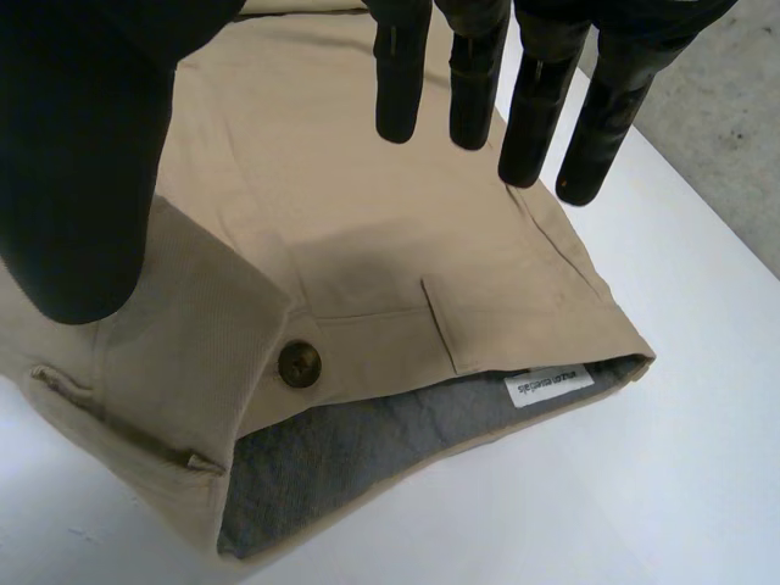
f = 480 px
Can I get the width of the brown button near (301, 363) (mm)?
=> 18 mm
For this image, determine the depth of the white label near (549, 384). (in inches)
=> 10.8 in
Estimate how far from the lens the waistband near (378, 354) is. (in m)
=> 0.225 m
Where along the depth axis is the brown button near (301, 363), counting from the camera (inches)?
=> 7.7 in
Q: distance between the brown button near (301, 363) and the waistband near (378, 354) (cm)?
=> 4.3 cm
